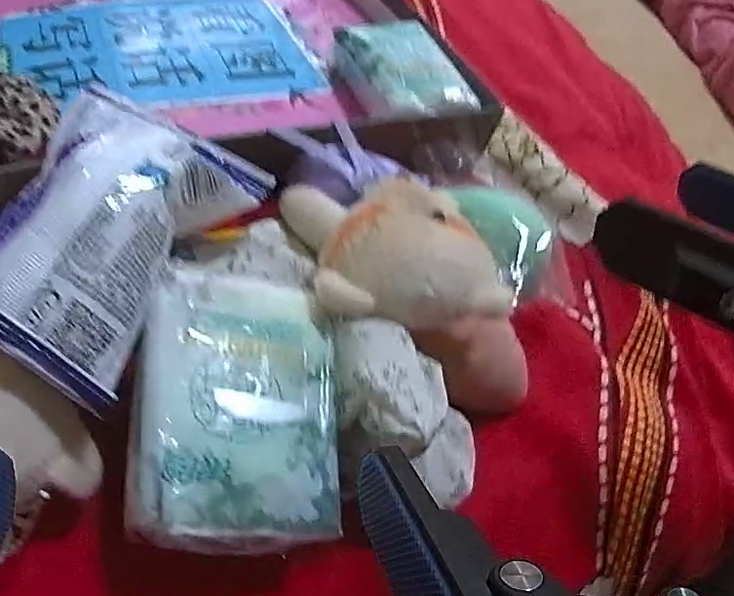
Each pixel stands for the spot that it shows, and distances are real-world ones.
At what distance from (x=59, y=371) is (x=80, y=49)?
22.1cm

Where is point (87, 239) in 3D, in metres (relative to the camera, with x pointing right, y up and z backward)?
(-0.070, 0.015, -0.140)

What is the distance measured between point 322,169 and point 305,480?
4.54 inches

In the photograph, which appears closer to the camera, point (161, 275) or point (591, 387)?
point (161, 275)

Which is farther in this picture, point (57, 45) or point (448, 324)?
point (57, 45)

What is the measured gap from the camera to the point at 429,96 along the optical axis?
0.902 feet

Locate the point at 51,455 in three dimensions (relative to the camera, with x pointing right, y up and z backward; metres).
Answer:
(-0.080, -0.042, -0.137)

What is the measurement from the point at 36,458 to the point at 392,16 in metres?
0.32

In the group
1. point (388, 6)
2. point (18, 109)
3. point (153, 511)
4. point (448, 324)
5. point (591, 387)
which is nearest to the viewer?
point (153, 511)

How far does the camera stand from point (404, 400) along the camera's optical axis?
15.2 cm

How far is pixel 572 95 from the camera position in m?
0.40

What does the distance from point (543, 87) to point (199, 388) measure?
342 mm

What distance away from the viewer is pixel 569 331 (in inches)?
10.35

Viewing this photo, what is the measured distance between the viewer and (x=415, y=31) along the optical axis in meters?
0.31

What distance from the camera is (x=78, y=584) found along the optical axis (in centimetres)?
14.5

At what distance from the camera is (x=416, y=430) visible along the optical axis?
150mm

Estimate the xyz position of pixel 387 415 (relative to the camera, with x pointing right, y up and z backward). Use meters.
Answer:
(0.006, -0.030, -0.152)

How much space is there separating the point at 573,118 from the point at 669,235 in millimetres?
288

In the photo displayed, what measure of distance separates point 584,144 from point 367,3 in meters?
0.17

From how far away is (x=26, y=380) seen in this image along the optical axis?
5.41 inches

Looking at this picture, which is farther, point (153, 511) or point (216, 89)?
point (216, 89)

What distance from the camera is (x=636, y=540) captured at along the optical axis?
22.6 cm

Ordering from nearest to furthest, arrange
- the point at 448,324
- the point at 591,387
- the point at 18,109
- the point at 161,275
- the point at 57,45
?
1. the point at 161,275
2. the point at 448,324
3. the point at 18,109
4. the point at 591,387
5. the point at 57,45
